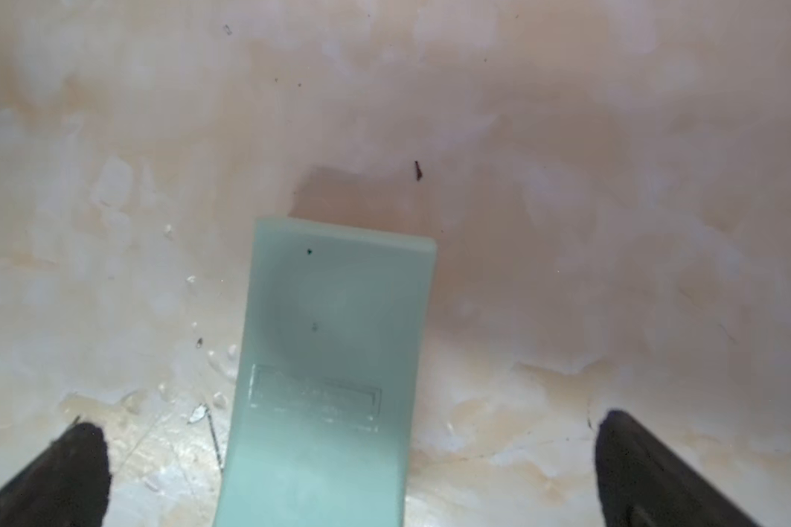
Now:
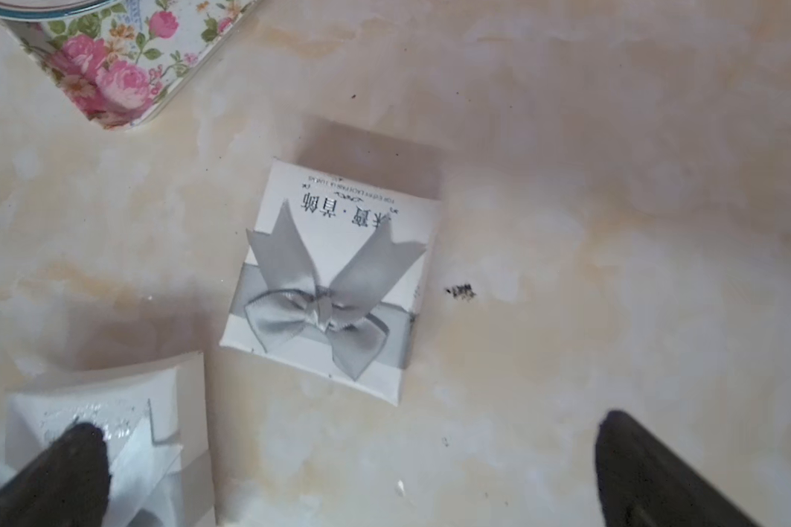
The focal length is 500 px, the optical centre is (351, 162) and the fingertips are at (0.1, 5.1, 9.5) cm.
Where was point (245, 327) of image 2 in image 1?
out of view
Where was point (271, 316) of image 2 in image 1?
out of view
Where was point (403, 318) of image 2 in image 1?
out of view
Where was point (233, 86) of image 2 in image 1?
out of view
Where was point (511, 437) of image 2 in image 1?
[305, 10]
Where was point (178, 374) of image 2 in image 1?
out of view
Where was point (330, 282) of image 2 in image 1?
out of view
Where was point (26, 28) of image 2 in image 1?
out of view
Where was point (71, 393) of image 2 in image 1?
out of view
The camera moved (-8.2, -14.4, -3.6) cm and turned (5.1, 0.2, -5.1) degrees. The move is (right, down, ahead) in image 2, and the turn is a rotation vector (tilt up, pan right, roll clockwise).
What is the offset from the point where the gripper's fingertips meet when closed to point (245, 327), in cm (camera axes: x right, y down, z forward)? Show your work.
Match in image 1: out of view, so can't triangulate
Estimated depth ≈ 19.7 cm
Right of the camera ≈ -4.2 cm
Down from the camera ≈ 6.1 cm
From the fingertips = (right, down, depth) - fingertips = (-4.2, 6.1, 19.7) - (0.1, 5.1, 9.5) = (-4.3, 1.0, 10.2) cm
Would the fingertips close on that exact spot? no
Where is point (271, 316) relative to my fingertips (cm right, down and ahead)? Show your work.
Match in image 1: out of view, so can't triangulate
Estimated depth ≈ 19.3 cm
Right of the camera ≈ -3.1 cm
Down from the camera ≈ 5.5 cm
From the fingertips = (right, down, depth) - fingertips = (-3.1, 5.5, 19.3) - (0.1, 5.1, 9.5) = (-3.2, 0.4, 9.8) cm
Would the fingertips close on that exact spot? no
